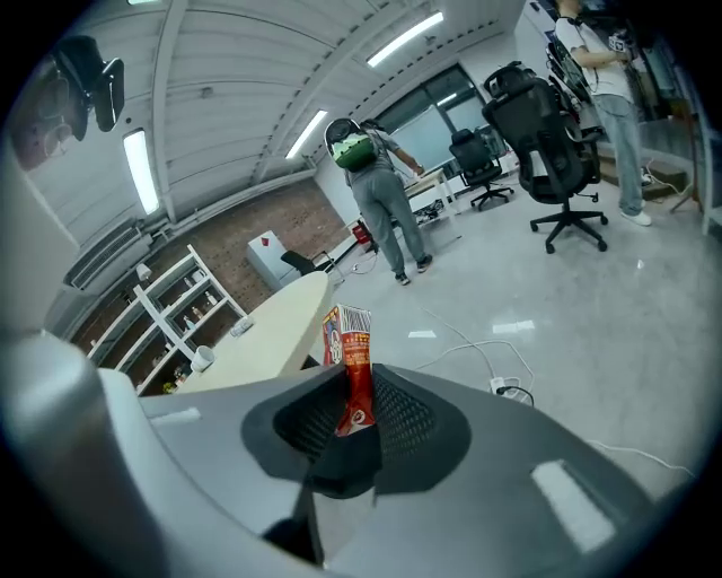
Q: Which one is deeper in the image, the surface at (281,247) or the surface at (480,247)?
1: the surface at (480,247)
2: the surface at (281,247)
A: 2
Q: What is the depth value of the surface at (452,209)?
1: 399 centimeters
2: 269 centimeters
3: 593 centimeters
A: 2
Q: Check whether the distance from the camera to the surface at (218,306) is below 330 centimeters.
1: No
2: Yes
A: 2
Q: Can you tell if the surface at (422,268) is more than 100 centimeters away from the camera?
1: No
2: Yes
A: 2
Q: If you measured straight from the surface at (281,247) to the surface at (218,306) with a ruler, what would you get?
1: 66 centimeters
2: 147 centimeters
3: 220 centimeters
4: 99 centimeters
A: 2
